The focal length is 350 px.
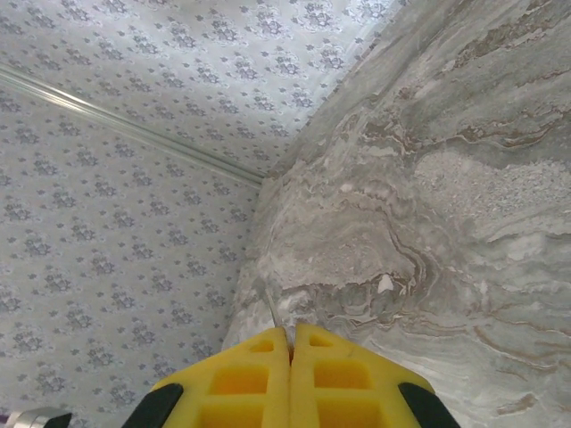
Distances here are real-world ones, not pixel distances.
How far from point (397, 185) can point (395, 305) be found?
0.13m

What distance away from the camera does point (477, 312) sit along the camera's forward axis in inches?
9.12

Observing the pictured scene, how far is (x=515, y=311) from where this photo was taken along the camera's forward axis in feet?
0.69

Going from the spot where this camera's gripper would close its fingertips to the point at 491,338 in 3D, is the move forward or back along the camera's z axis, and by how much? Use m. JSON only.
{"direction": "forward", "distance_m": 0.124}

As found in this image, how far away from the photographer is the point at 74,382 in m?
0.65

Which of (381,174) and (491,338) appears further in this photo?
(381,174)

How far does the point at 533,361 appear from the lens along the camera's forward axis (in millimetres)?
190

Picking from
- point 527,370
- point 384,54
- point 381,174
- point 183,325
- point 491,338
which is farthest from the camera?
point 183,325

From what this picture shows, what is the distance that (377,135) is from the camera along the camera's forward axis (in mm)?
446

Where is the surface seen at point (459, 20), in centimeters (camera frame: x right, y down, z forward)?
(18.5, -20.8, 37.1)

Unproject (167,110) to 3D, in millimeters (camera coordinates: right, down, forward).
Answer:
(-286, -250, 831)

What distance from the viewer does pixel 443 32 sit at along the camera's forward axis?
0.39 meters

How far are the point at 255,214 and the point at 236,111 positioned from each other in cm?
25.6

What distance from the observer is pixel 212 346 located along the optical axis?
30.73 inches

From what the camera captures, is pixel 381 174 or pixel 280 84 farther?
pixel 280 84

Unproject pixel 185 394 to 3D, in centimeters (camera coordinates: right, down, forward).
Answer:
(-1.8, 3.2, 6.1)

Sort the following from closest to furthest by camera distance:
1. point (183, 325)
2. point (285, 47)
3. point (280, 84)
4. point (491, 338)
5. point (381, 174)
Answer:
point (491, 338), point (381, 174), point (285, 47), point (280, 84), point (183, 325)

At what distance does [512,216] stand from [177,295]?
711 millimetres

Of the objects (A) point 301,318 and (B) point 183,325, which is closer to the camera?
(A) point 301,318

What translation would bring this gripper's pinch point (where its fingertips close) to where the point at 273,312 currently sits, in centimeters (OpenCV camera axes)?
(-2.2, 12.0, 45.8)

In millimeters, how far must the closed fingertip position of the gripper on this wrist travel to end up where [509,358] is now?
177

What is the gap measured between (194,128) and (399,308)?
721mm

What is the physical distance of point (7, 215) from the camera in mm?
707

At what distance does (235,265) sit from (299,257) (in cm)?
37.6

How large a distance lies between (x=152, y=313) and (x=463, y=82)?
0.71m

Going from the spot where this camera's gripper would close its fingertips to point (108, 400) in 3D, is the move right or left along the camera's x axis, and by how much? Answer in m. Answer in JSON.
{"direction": "left", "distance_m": 0.345}

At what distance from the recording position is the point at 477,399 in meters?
0.21
